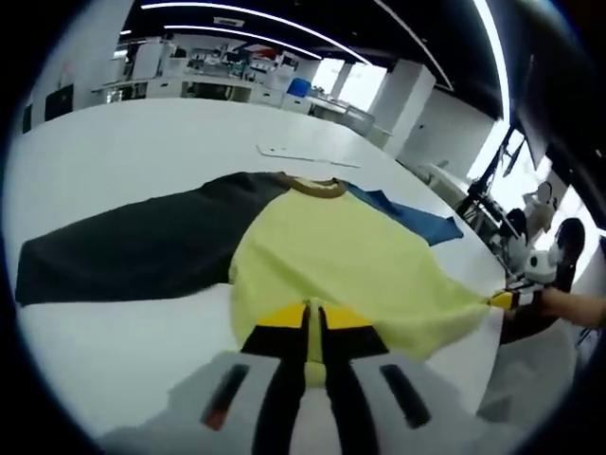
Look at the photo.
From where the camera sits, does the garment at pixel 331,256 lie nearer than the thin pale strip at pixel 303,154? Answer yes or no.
yes
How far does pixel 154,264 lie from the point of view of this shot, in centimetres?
Pixel 154,264 sits about 13.5 centimetres away.
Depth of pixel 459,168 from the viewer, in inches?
About 146.5 inches.
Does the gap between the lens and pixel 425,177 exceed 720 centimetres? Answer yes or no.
no
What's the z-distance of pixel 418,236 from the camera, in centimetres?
That's 33.9 centimetres.
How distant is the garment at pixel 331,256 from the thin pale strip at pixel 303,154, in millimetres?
Close to 311 millimetres.
